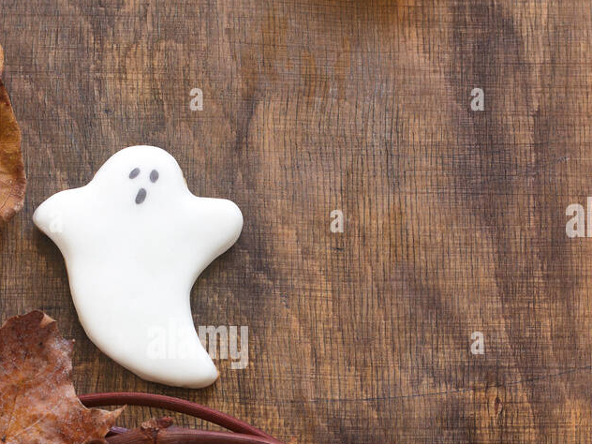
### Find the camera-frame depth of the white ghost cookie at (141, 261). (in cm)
I'd estimate 49.5 centimetres.

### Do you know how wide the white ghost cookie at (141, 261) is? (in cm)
Looks like 5.9 centimetres.

